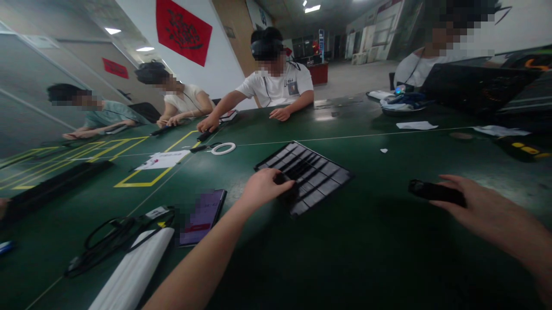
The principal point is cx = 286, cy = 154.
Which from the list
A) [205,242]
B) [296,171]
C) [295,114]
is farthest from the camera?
[295,114]

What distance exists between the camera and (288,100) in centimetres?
103.6

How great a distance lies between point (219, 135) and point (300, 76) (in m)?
0.77

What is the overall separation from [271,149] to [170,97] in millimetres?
1496

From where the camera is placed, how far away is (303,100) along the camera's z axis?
0.86 m

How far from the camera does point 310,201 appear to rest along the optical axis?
0.859ft

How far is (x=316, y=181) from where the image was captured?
29.0cm

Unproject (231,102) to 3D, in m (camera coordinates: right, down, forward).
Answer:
(-0.362, -0.456, 0.887)

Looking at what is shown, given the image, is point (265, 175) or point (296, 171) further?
point (296, 171)

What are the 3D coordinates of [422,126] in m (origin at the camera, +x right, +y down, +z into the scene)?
(0.526, -0.140, 0.513)

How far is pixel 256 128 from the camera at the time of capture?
2.553ft

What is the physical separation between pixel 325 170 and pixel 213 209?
318 mm

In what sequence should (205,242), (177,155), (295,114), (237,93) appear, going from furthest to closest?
(237,93) → (295,114) → (177,155) → (205,242)

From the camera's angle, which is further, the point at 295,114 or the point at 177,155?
the point at 295,114

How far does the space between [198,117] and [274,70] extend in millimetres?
875

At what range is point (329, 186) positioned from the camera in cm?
26.6

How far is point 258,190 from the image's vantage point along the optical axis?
0.850 ft

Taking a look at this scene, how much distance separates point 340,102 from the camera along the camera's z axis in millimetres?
879

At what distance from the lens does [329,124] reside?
0.65m

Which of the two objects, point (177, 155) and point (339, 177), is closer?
point (339, 177)

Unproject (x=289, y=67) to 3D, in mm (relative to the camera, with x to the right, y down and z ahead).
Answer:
(25, -802, 935)

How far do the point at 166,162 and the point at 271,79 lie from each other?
996mm

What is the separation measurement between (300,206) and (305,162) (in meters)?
0.13
